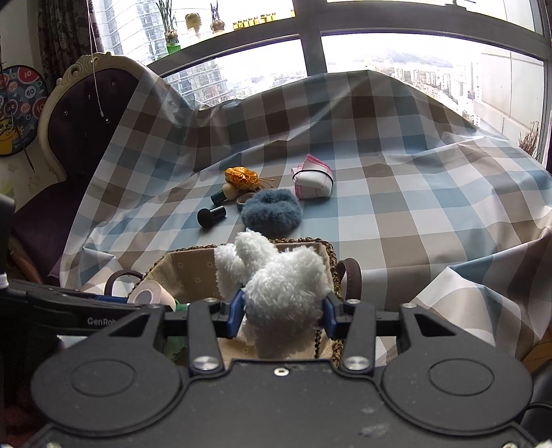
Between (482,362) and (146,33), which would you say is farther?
(146,33)

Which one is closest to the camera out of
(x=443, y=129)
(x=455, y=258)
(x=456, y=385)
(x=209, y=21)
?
(x=456, y=385)

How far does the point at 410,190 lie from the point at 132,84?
880 millimetres

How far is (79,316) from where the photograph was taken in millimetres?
106

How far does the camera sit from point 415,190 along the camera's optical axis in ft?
1.457

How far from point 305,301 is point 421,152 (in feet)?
1.853

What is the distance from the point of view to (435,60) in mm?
701

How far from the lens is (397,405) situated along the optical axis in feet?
0.130

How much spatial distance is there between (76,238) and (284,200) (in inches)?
23.57

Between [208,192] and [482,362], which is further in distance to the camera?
[208,192]

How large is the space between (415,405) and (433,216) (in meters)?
0.408

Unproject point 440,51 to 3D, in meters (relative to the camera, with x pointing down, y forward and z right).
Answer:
(-0.668, 0.676, 0.599)

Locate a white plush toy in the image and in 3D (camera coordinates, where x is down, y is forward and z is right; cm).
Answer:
(276, 276), at (2.2, 11.6, -0.3)

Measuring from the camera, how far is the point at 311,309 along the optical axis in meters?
0.112

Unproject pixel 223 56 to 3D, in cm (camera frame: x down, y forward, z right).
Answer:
(-66.6, 83.1, -23.4)

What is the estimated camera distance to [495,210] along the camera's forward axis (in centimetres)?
33.2

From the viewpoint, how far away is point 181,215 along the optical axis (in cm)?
55.3

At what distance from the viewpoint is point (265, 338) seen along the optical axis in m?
0.115
